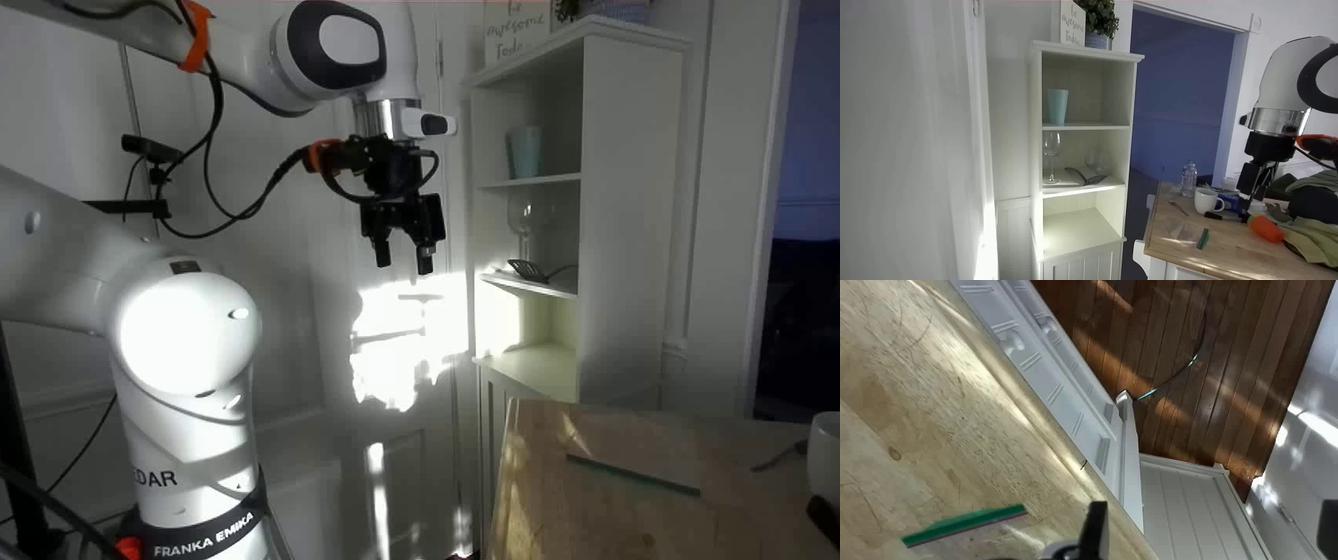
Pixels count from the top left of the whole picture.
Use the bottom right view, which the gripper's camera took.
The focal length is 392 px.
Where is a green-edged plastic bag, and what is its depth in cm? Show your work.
Position in the image: (965, 525)
Edges: (901, 540), (1024, 505)
Size in the image = √((1024 − 901)² + (540 − 505)²) = 128 px
Actual size ≈ 16.9 cm
Distance = focal length × actual size / size in the image = 392 × 16.9 / 128 = 51.8 cm
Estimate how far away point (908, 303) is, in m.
0.39
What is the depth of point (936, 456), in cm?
45.9
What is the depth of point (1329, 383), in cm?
117.9
